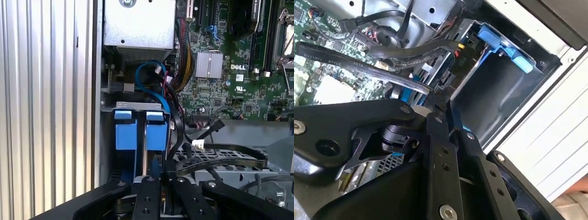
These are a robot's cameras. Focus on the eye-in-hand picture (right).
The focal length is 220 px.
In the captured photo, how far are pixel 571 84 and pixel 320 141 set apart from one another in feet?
1.20

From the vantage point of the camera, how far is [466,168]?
10.2 centimetres

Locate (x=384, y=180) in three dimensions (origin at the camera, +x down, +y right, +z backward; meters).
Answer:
(0.024, -0.019, -0.073)

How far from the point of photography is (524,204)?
0.10 m

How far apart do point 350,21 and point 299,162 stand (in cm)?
23.4

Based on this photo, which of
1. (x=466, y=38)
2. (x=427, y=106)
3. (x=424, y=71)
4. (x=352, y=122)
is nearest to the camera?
(x=352, y=122)

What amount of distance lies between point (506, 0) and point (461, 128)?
0.273 feet

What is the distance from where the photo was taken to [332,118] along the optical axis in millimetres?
78

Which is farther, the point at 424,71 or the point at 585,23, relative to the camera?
the point at 424,71

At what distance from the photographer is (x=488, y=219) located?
0.237ft

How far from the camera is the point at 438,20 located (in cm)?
20.7

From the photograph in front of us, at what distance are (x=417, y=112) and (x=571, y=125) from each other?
1.124 feet

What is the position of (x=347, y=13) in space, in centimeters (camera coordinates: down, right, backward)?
(-12.4, -12.0, -28.3)

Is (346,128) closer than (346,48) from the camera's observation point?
Yes

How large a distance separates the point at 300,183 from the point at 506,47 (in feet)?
0.56

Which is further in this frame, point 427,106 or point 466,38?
point 466,38

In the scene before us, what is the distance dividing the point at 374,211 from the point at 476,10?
6.09 inches

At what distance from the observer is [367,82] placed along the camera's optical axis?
1.011ft

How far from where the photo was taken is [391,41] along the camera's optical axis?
11.45 inches

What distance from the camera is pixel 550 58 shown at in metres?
0.16

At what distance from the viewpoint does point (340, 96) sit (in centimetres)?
30.8

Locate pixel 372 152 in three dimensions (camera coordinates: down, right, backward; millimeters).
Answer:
(19, -31, -98)

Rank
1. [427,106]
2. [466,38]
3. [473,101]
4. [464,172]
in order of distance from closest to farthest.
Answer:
[464,172], [427,106], [466,38], [473,101]
